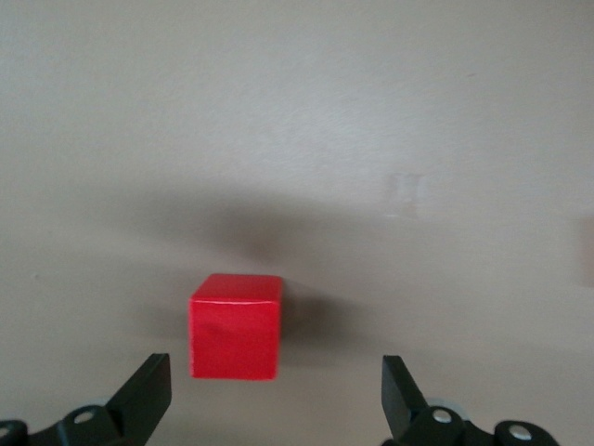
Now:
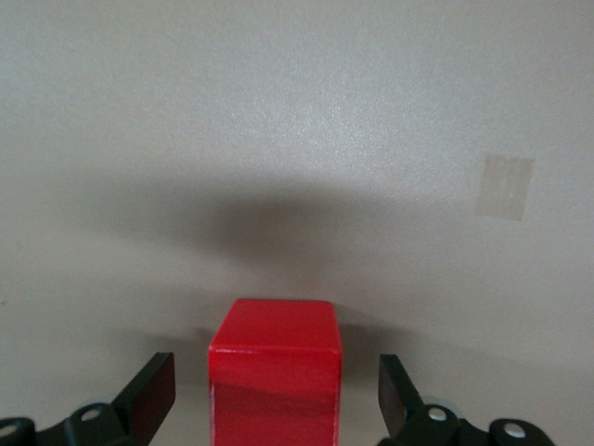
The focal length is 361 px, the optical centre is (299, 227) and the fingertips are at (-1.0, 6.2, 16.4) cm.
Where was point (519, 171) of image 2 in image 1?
[413, 183]
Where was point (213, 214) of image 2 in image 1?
[195, 212]
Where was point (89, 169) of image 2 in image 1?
[103, 178]
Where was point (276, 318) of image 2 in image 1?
[238, 284]
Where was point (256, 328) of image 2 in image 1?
[223, 289]
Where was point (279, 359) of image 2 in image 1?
[237, 307]
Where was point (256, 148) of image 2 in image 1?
[226, 164]
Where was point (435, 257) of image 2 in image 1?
[356, 245]
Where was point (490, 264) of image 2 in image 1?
[396, 250]
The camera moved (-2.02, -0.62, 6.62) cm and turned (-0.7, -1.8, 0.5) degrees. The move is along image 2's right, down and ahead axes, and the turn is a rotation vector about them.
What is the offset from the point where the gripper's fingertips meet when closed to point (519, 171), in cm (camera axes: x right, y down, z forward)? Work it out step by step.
Match in image 1: (413, 183)
Lens distortion: small
Without the rotation = (413, 183) rotated by (0.7, 1.8, -0.5) degrees = (425, 177)
Disparity in x = 425 - 519 = -94 px
Pixels from centre = 425 - 299 = 126 px
Depth = (focal length * move right - pixels from centre * move ahead) / disparity = (361 * (-2.02) - 126 * 6.62) / (-94) = (-729.22 - 834.12) / (-94) = -1563.34 / (-94) = 16.6 cm
Right of the camera = (x - centre x) * depth / focal length = (519 - 299) * 16.6 / 361 = 10.1 cm
Down from the camera = (y - centre y) * depth / focal length = (171 - 227) * 16.6 / 361 = -2.6 cm
From the fingertips = (right, down, depth) - fingertips = (10.1, -2.6, 16.6) - (-1.0, 6.2, 16.4) = (11.1, -8.8, 0.2) cm
Between the fingers? no
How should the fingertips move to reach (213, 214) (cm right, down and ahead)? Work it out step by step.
Match in image 1: (195, 212)
Lens distortion: small
Without the rotation = (195, 212) rotated by (0.7, 1.8, -0.5) degrees = (207, 209)
Disparity in x = 207 - 213 = -6 px, too small to triangulate
Estimated depth: about 16.9 cm
Right of the camera = (x - centre x) * depth / focal length = (213 - 299) * 16.9 / 361 = -4.0 cm
Down from the camera = (y - centre y) * depth / focal length = (214 - 227) * 16.9 / 361 = -0.6 cm
From the fingertips = (right, down, depth) - fingertips = (-4.0, -0.6, 16.9) - (-1.0, 6.2, 16.4) = (-3.0, -6.8, 0.5) cm
Between the fingers? no
